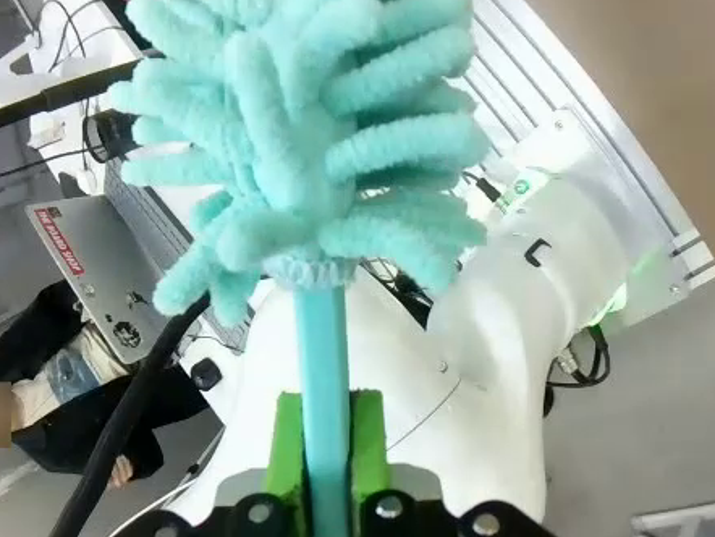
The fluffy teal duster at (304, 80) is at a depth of 9.2 cm.
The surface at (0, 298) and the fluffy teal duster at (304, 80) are 305.8 cm apart.
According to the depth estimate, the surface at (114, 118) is 85.3 cm from the camera.
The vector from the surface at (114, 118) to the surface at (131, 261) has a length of 29.6 cm.
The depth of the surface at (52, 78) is 84.1 cm.
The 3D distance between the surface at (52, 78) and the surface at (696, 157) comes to 91.3 cm.
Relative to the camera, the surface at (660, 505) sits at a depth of 163.0 cm.
